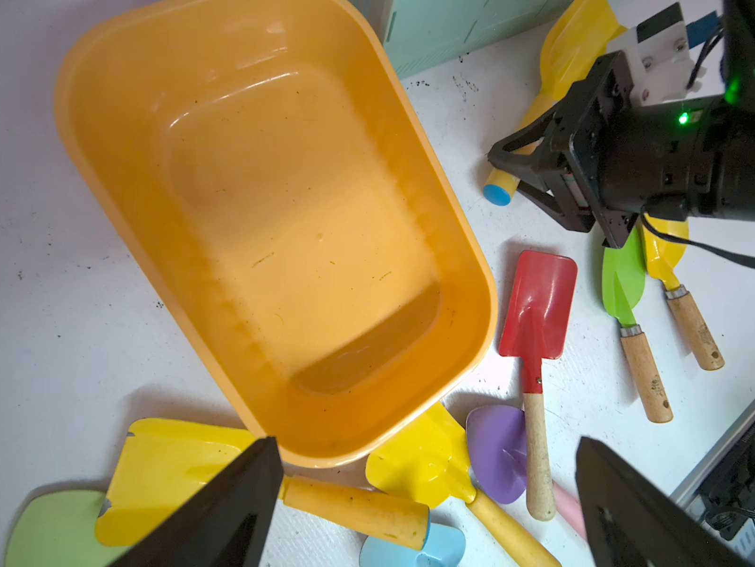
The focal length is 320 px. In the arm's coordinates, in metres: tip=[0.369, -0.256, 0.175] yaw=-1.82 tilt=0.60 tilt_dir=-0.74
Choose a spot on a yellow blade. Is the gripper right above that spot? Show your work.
Yellow blade: at (419, 465)
Spot straight below the gripper: (362, 359)
Gap right in the image ≈ 0.047 m
Gap up in the image ≈ -0.082 m
Image right, in the arm's axes = (cos(yaw), sin(yaw)) = (cos(-1.82), sin(-1.82)) = (-0.247, -0.969)
Image up, in the arm's axes = (-sin(yaw), cos(yaw)) = (0.969, -0.247)
Move = gap right · image right + gap up · image up = 0.047 · (-0.247, -0.969) + (-0.082) · (0.969, -0.247) = (-0.091, -0.025) m
New position = tip + move = (0.369, -0.256) + (-0.091, -0.025) = (0.278, -0.281) m
Length of the move = √((-0.091)² + (-0.025)²) = 0.094 m
Lined up (within 0.02 m)? 0.094 ≥ 0.02, so no
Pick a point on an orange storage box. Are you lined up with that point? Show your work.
Orange storage box: at (249, 148)
Spot straight below the gripper: (362, 359)
Gap right in the image ≈ -0.080 m
Gap up in the image ≈ 0.143 m
Image right, in the arm's axes = (cos(yaw), sin(yaw)) = (cos(-1.82), sin(-1.82)) = (-0.247, -0.969)
Image up, in the arm's axes = (-sin(yaw), cos(yaw)) = (0.969, -0.247)
Move = gap right · image right + gap up · image up = -0.080 · (-0.247, -0.969) + 0.143 · (0.969, -0.247) = (0.158, 0.042) m
New position = tip + move = (0.369, -0.256) + (0.158, 0.042) = (0.527, -0.214) m
Length of the move = √(0.158² + 0.042²) = 0.163 m
Lined up (within 0.02 m)? 0.163 ≥ 0.02, so no
